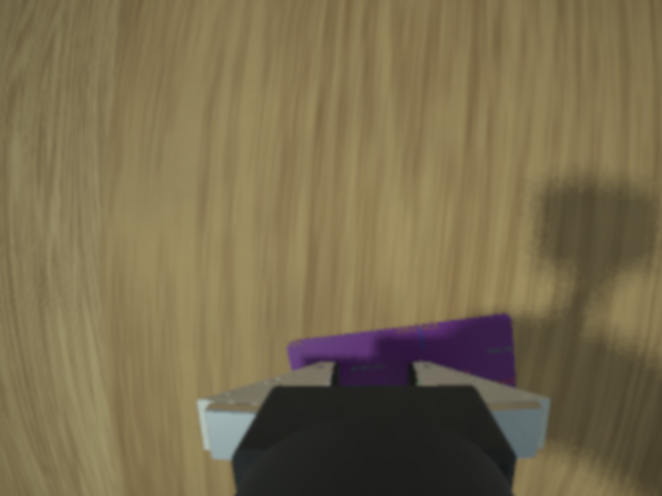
How far is the spot at 20,39 located from the spot at 200,252 in cm?
Answer: 17.0
For this image, determine the depth of the spot at 20,39. (in cm)
Answer: 18.5
How much distance lies between the spot at 165,132 and the spot at 45,423, point to point in cm?
Answer: 16.6
distance from camera to the spot at 200,252 in cm?
Answer: 17.0
Tell me the distance from the viewpoint to the spot at 45,423. (in cm)
Answer: 19.3
Would you say the spot at 542,272 is behind the spot at 84,283, depth-wise, from the camera's view? (Y/N)
Answer: N
